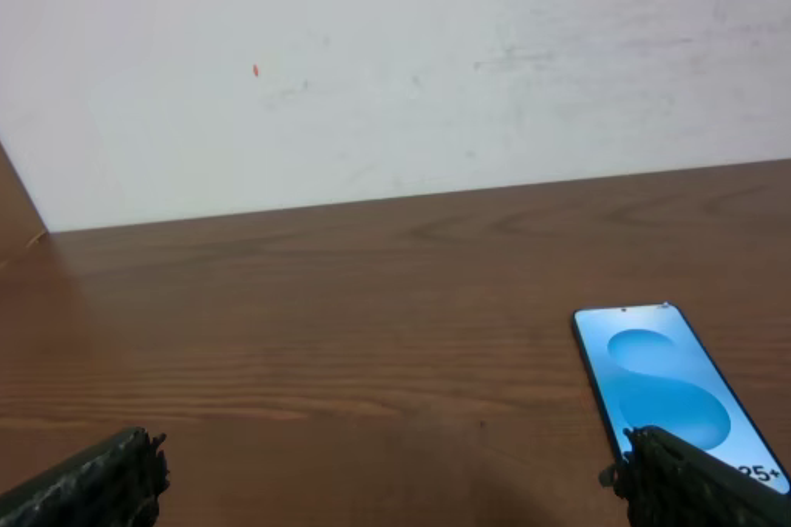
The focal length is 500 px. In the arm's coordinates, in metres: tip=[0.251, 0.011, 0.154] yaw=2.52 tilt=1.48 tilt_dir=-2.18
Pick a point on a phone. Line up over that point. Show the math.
Phone: pixel (661, 387)
Going straight down, the gripper lands: below the picture
Error right in the picture ≈ 0.148 m
Error up in the picture ≈ 0.157 m
Picture right, in the arm's axes = (cos(yaw), sin(yaw)) = (cos(2.52), sin(2.52)) = (-0.813, 0.582)
Picture up, in the arm's axes = (-sin(yaw), cos(yaw)) = (-0.582, -0.813)
Move = error right × picture right + error up × picture up = 0.148 × (-0.813, 0.582) + 0.157 × (-0.582, -0.813) = (-0.212, -0.042) m
Target = tip + move = (0.251, 0.011) + (-0.212, -0.042) = (0.039, -0.031) m
Distance to move = √((-0.212)² + (-0.042)²) = 0.216 m
Lined up before the move (within 0.02 m)? 0.216 ≥ 0.02, so no
